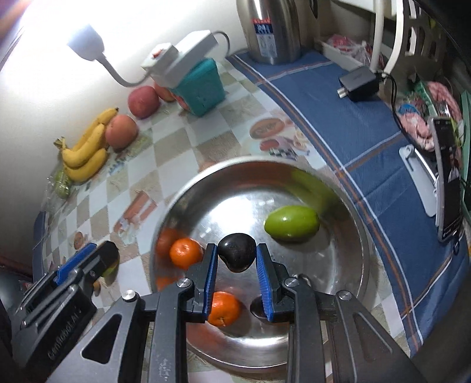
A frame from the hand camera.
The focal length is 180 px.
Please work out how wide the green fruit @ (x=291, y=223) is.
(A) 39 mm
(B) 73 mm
A
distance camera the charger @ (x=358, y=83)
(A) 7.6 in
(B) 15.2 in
A
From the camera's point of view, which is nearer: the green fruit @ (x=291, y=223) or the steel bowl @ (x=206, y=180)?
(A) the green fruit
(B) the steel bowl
A
